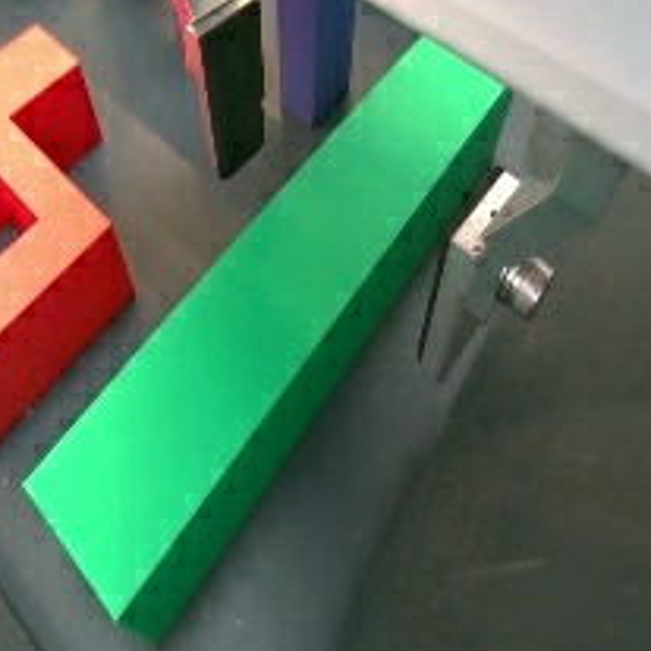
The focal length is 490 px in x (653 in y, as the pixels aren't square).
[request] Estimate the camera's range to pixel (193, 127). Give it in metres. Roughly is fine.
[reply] 0.23 metres
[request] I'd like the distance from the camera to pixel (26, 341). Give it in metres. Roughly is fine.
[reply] 0.15 metres
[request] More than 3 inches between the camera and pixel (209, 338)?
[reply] Yep
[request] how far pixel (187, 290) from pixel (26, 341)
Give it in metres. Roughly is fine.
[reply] 0.06 metres
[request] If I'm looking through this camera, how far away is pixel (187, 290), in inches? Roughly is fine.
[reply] 7 inches
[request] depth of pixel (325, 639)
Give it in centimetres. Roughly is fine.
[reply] 14 centimetres
